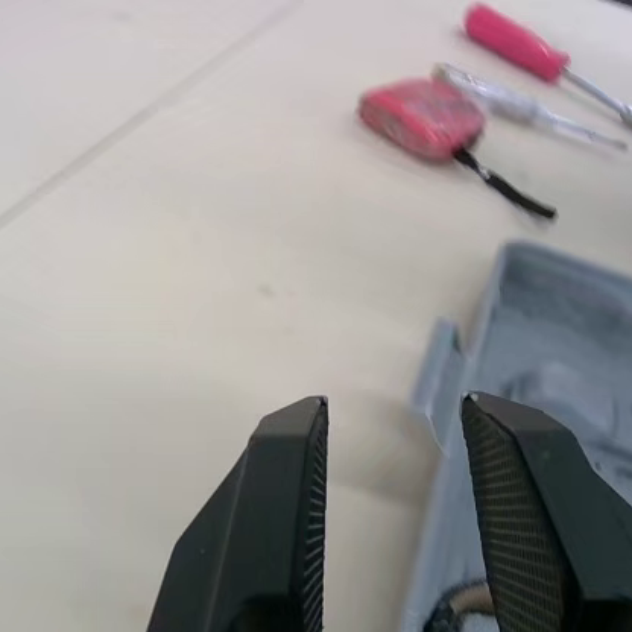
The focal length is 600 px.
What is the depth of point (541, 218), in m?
0.309
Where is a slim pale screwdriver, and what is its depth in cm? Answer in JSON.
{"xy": [499, 99], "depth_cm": 37.5}
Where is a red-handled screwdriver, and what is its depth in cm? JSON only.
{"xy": [496, 31], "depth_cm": 43.9}
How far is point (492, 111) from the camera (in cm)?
37.7
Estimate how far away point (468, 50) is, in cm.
43.5
